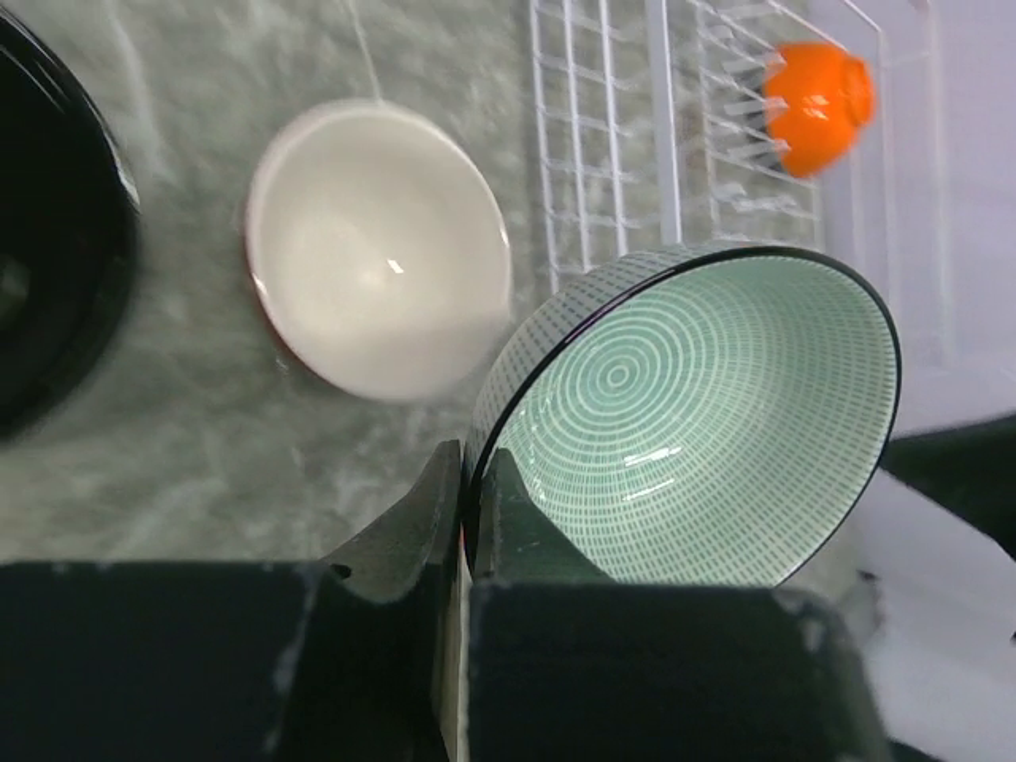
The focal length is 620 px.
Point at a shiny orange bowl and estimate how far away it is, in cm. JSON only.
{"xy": [823, 86], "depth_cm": 49.6}
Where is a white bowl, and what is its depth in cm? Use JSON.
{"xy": [378, 254], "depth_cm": 29.5}
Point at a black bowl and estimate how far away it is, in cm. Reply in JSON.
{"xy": [69, 210], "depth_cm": 15.6}
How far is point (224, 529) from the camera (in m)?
0.261
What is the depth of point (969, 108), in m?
0.571
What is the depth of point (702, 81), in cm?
49.9
